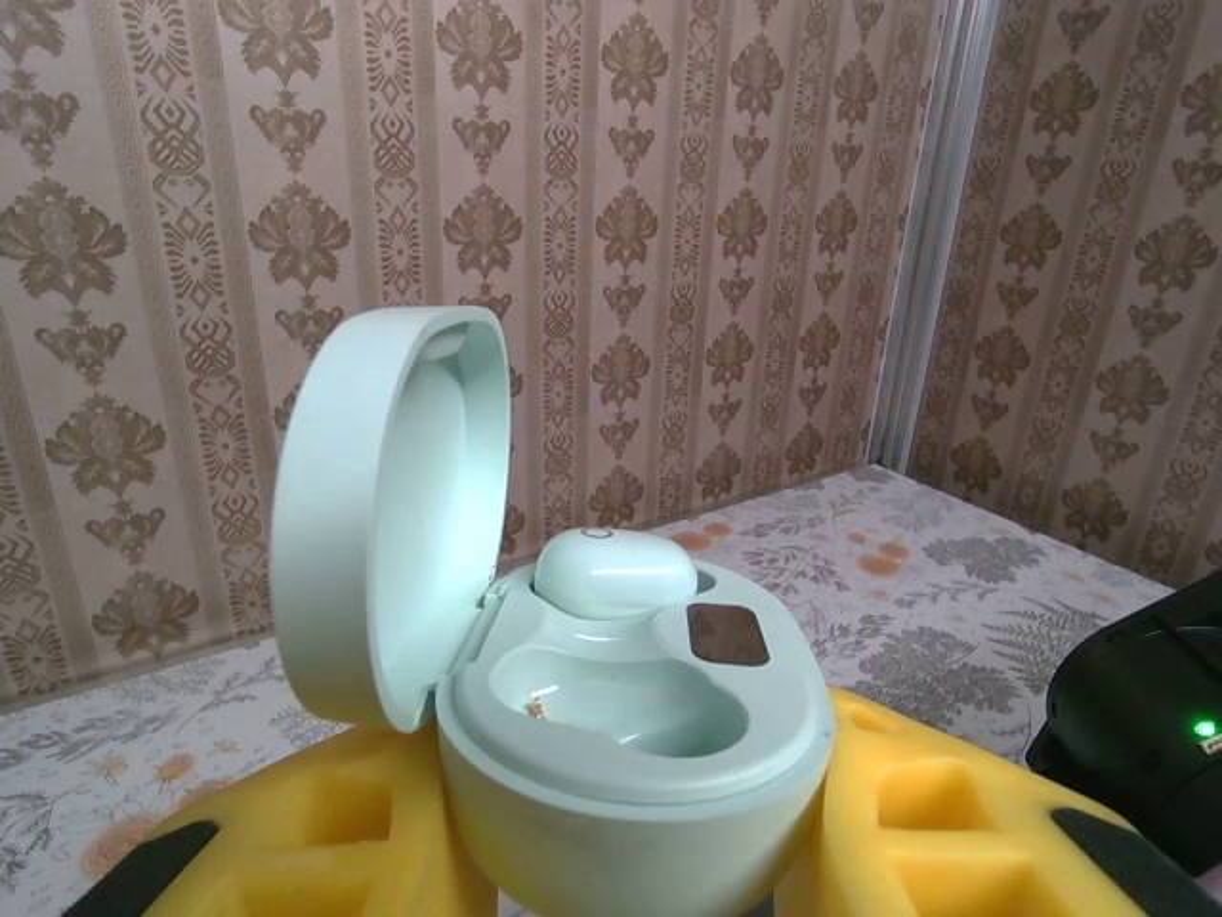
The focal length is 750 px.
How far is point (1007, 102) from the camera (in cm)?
80.4
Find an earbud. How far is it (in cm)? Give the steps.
Position in the image: (600, 574)
Endpoints: (535, 573), (695, 573)
Size in pixels = 695 - 535 = 160 px
True size ≈ 2.0 cm
Distance from the camera = focal length * true size / size in pixels = 750 * 2.0 / 160 = 9.4 cm
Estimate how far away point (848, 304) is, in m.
0.885
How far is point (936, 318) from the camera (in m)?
0.921
